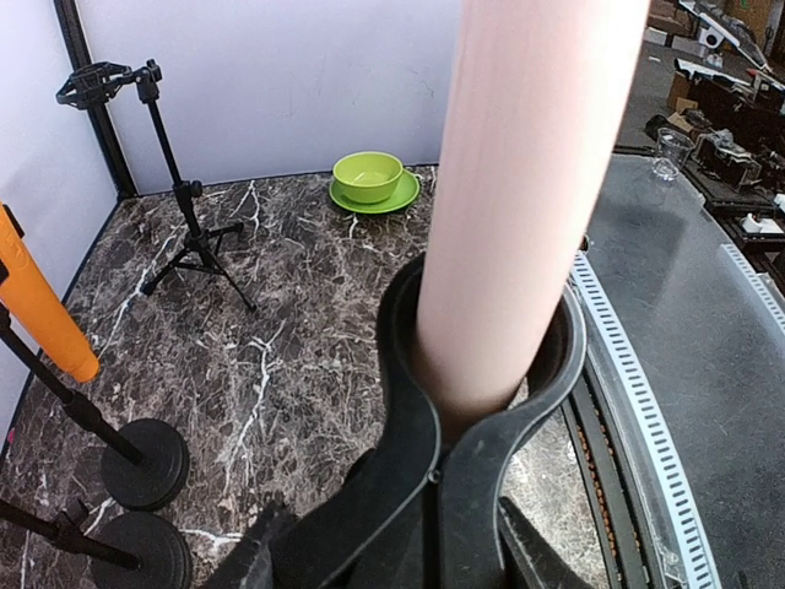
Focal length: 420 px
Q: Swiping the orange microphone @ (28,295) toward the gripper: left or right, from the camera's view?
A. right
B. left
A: A.
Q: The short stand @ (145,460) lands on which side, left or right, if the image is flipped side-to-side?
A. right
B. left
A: A.
